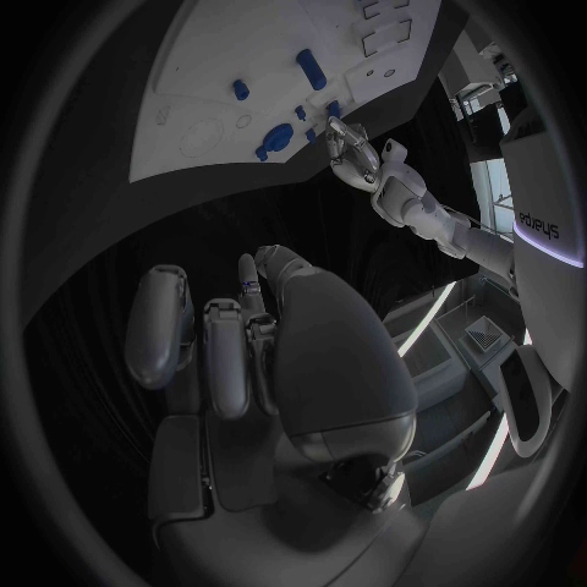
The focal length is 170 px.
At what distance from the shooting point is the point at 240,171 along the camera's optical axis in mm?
304

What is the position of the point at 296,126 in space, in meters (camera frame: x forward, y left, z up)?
(0.242, -0.014, 0.242)

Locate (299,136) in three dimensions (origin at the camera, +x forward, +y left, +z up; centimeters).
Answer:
(28.0, -2.1, 25.7)

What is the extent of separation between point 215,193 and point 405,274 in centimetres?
142.9

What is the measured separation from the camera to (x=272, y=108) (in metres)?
0.17

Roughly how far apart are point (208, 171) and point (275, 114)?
0.438ft

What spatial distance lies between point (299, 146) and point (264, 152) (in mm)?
117

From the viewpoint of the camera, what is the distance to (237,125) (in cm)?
17.3

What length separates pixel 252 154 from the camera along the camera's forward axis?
26.1 cm

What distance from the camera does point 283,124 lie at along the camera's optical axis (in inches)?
8.61

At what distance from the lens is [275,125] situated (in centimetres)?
21.4

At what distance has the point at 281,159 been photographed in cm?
34.8

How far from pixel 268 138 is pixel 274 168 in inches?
6.84

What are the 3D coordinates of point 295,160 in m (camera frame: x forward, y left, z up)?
(0.418, -0.018, 0.304)

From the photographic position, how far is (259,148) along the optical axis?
0.820 ft

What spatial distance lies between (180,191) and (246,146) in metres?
0.13

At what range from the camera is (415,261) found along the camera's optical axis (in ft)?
3.68

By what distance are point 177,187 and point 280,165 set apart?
279 millimetres
